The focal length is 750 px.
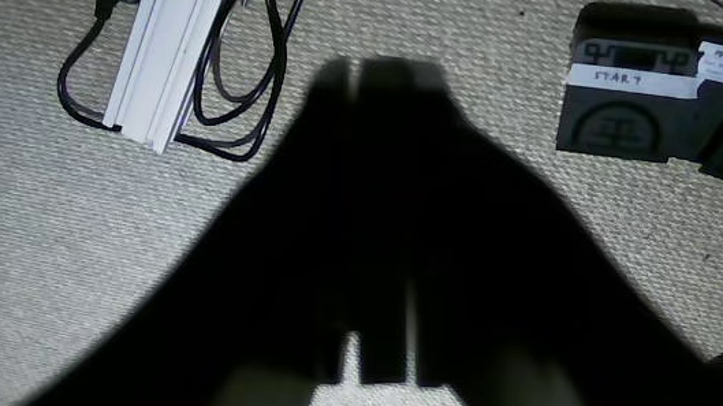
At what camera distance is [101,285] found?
2.946 feet

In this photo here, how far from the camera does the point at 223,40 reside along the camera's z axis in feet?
2.145

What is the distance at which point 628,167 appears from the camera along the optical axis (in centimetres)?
66.8

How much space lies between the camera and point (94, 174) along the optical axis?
79.9cm

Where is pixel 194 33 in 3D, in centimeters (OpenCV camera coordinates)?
(-12.8, -13.2, 58.0)

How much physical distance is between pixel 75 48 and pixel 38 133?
11.7 centimetres

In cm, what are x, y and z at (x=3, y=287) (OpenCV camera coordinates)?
(-42.8, 10.0, 93.0)

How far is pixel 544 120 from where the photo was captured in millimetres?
652

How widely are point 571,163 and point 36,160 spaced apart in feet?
1.799

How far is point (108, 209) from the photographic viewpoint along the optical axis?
2.705 feet

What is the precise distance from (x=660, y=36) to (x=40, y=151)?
2.018 feet

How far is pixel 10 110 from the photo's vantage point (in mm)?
773

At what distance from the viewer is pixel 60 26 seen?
706mm

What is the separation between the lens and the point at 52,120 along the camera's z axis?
0.768m

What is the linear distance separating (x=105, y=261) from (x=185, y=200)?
0.146 m

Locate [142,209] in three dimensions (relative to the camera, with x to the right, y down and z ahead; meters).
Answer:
(-0.232, 0.006, 0.816)

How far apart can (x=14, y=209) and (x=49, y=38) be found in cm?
22.8
